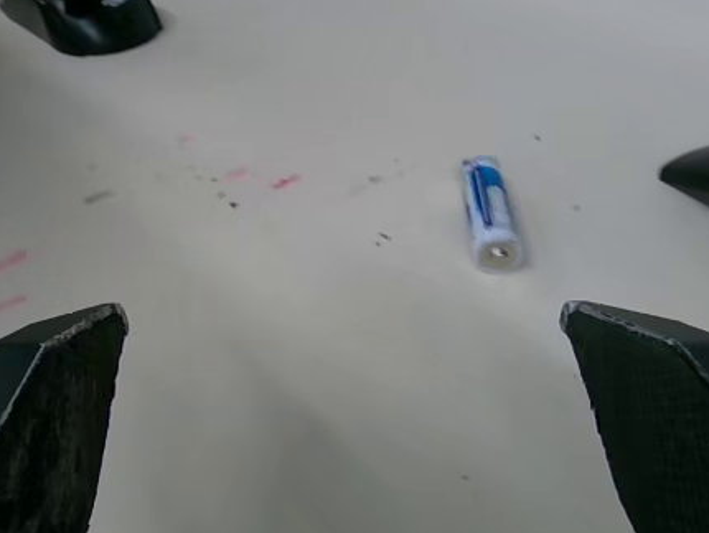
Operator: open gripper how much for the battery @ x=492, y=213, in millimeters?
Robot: 12 millimeters
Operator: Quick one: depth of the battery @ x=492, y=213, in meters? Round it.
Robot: 0.19 meters
